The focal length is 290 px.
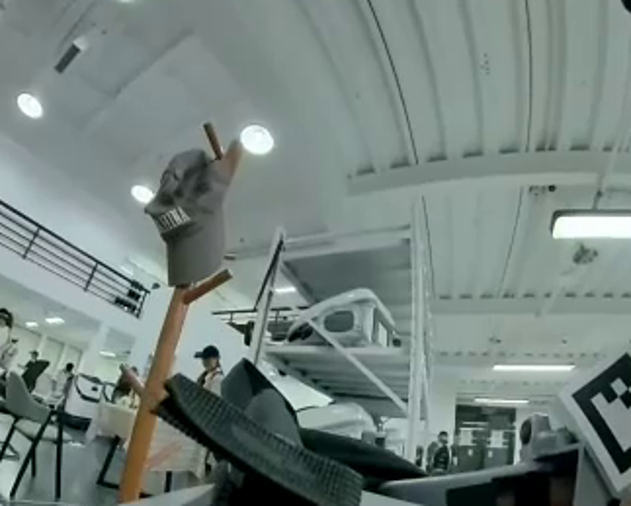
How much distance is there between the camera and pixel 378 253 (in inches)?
46.98

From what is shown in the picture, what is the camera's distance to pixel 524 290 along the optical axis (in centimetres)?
299.1

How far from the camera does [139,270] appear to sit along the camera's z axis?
5.594m

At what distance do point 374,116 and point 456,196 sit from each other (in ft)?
2.876

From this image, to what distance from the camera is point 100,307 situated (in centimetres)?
458.1

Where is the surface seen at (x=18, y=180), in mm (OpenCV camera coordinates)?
(-4946, -1681, 3722)

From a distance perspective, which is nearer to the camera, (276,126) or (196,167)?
(196,167)

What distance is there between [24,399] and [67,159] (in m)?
5.121

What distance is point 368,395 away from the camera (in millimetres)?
1563

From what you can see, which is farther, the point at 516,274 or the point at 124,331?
the point at 124,331

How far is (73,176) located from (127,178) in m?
1.096

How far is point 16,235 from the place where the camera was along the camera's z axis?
356.4 cm

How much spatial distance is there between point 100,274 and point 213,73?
4.061 m

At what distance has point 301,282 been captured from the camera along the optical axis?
145.9 centimetres

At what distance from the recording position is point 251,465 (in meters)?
0.072

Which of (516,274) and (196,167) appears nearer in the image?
(196,167)

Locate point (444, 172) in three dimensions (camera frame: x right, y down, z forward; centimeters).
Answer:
(82.9, -53.7, 195.1)
